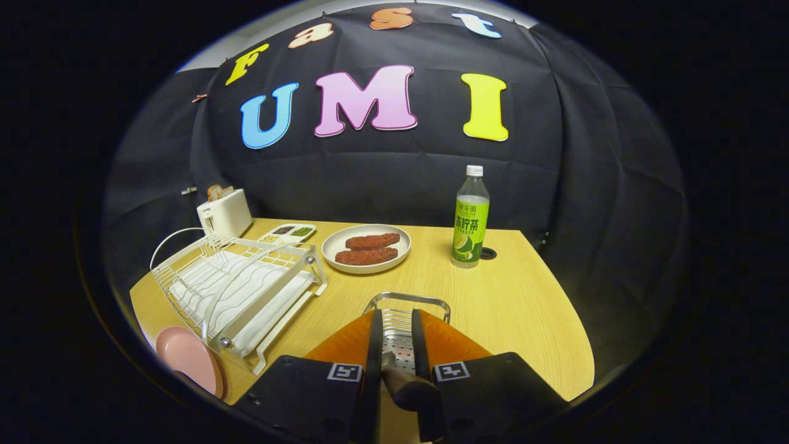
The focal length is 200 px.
[request] From this photo, how wide is the green-labelled bottle? (Unit: inches)
[reply] My estimate is 2.4 inches.
[request] What is the distance between the green-labelled bottle @ x=471, y=219 and the divided condiment tray @ x=288, y=231, measured point to point? (Unit: inches)
[reply] It comes to 19.4 inches.
